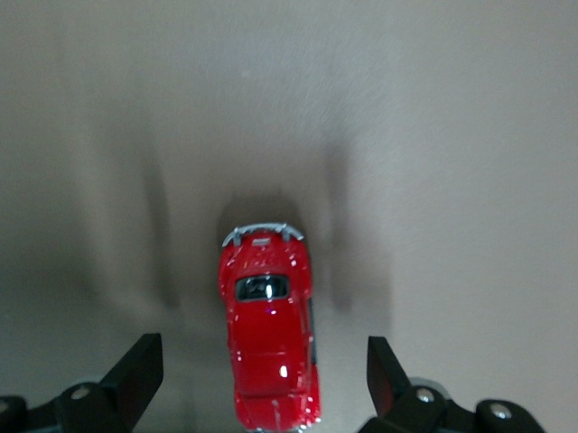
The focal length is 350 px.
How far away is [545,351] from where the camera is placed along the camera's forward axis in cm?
18.8

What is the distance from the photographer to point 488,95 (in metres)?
0.16

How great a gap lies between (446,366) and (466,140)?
12.0 cm

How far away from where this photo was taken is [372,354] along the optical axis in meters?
0.14

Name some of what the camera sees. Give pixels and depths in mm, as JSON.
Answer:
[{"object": "toy", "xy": [268, 329], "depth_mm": 143}]

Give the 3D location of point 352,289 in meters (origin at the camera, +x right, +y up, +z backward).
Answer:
(0.032, -0.037, -0.180)

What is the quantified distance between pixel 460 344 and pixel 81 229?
8.08 inches

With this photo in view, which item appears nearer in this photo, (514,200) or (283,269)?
(283,269)

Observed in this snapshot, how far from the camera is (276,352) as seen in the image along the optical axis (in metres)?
0.14

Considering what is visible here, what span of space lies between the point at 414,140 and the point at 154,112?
123mm

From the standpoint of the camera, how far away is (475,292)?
0.18 m

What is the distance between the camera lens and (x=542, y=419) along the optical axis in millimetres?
196

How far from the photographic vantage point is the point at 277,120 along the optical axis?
0.16 meters

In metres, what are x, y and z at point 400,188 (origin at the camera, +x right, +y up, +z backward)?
(0.053, 0.015, -0.170)

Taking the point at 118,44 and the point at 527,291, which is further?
the point at 527,291

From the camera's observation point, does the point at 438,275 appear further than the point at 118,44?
Yes

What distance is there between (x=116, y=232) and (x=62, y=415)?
0.09 m

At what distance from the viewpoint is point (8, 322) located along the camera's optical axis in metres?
0.18
